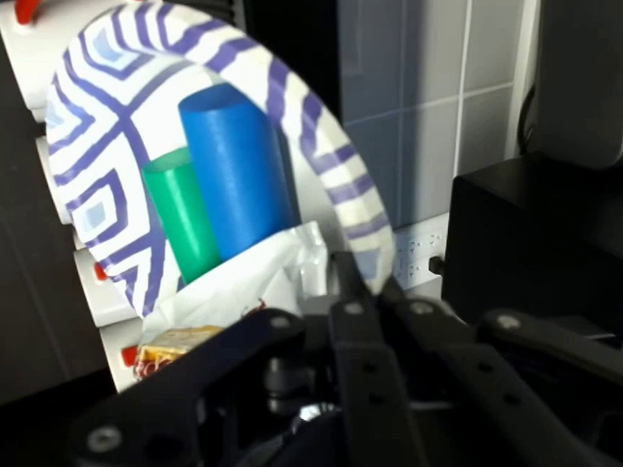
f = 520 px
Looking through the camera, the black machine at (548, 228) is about 0.555 m away.
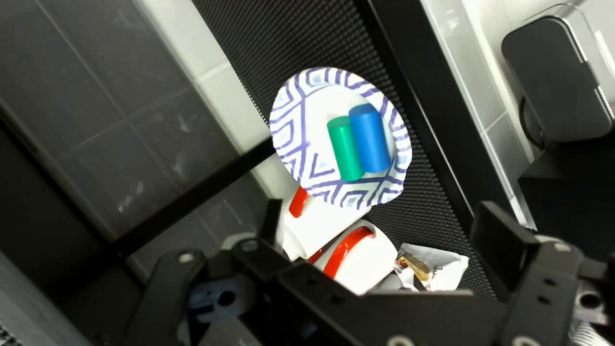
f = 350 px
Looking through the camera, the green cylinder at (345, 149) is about 0.332 m away.
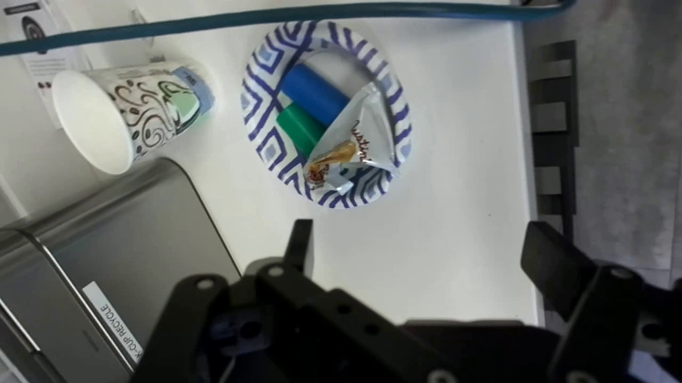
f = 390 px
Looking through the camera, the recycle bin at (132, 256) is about 0.410 m away.
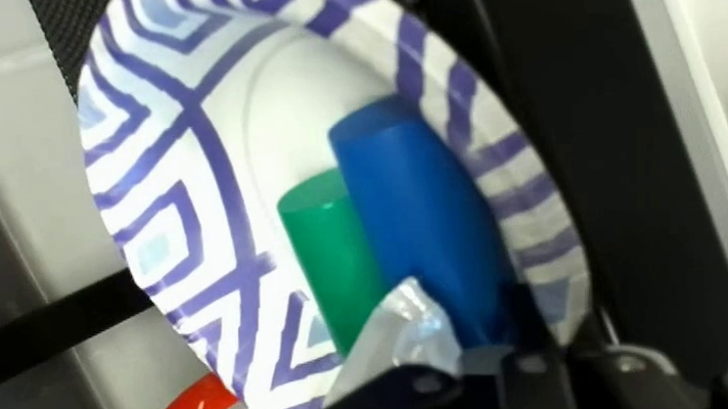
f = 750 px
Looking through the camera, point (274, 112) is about 0.192 m away.
